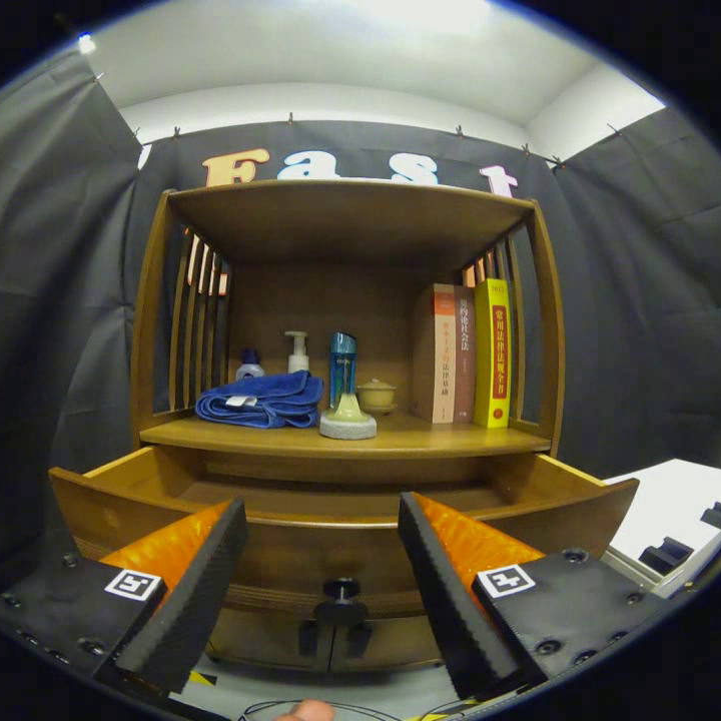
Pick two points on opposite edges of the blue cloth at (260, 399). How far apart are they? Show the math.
Physical size: about 20.1 cm
Opposite edges: (197, 401), (320, 398)
Size in pixels = sqrt((320 - 197)^2 + (401 - 398)^2) = 123 px
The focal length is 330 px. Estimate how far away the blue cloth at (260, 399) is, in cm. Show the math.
Distance from the camera = focal length * physical size / size in pixels = 330 * 20.1 / 123 = 53.9 cm
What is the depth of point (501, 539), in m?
0.092
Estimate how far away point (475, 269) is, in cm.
65.1
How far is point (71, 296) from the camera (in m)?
0.846
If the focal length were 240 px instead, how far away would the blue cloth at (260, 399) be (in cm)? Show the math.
Distance from the camera = focal length * physical size / size in pixels = 240 * 20.1 / 123 = 39.2 cm
